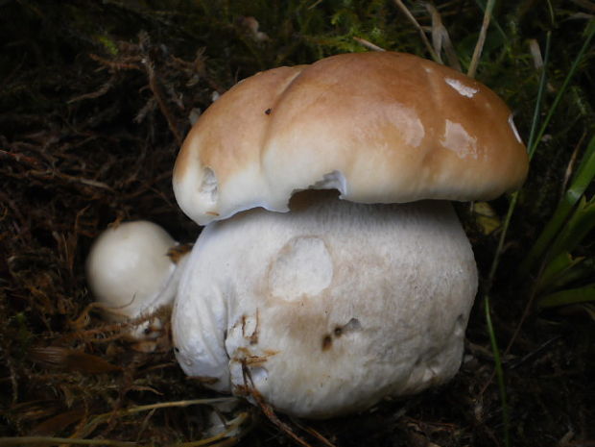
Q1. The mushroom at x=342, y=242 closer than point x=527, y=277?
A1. Yep

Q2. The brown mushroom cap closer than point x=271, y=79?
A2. Yep

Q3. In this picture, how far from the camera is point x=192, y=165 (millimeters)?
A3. 189 millimeters

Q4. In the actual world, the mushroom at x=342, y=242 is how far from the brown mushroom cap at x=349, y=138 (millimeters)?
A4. 36 millimeters

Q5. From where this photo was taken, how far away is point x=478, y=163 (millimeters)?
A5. 167 millimeters

